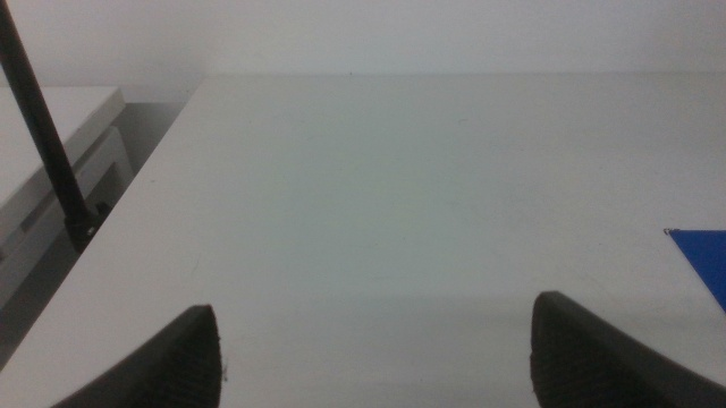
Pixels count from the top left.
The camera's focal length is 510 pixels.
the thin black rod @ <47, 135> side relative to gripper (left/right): Left.
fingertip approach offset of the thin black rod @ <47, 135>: 288 mm.
